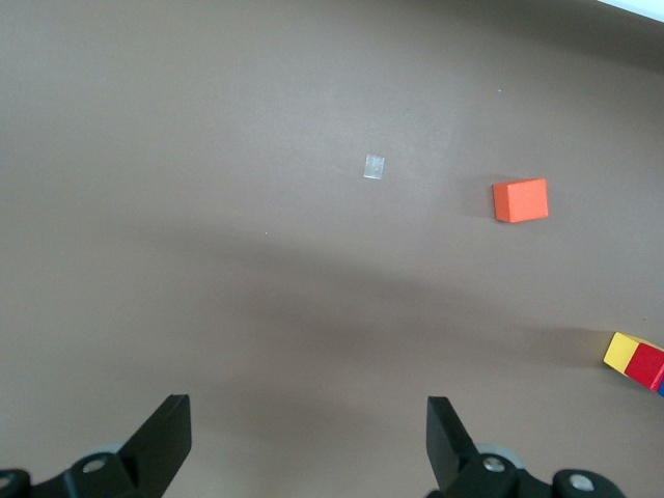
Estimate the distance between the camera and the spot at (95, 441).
61 centimetres
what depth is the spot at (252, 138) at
54 centimetres
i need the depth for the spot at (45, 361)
59 centimetres
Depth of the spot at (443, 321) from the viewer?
58 centimetres
